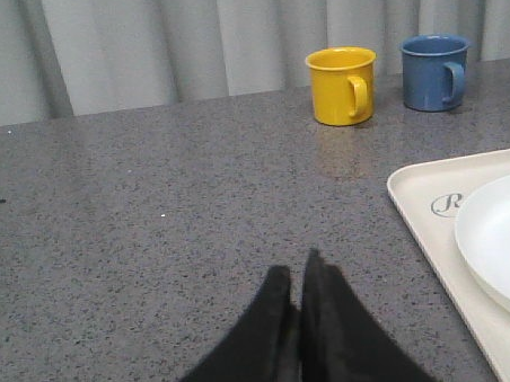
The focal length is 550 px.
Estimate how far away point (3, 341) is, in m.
0.350
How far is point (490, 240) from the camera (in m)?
0.392
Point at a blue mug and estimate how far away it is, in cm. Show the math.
Pixel: (434, 58)
Edge pixels: (403, 72), (464, 72)
Span in the image = 464 - 403 = 61 px
True span ≈ 7.0 cm
Distance from the camera = focal length · true span / span in the image = 550 · 7.0 / 61 = 63.1 cm
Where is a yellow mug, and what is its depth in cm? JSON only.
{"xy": [342, 71], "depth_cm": 57.1}
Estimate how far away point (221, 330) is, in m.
0.340
